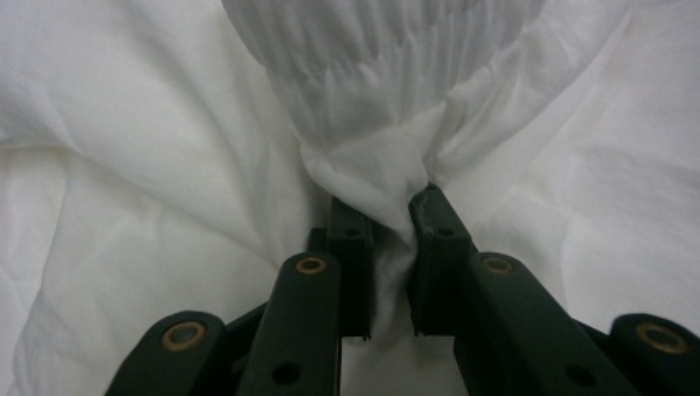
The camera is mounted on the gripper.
[INFO] measured distance the white garment at x=372, y=165 to the surface at x=347, y=251 (inches): 1
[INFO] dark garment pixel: Not in frame.
[INFO] range to the surface at x=136, y=221 (inches): 5
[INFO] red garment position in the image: Not found.
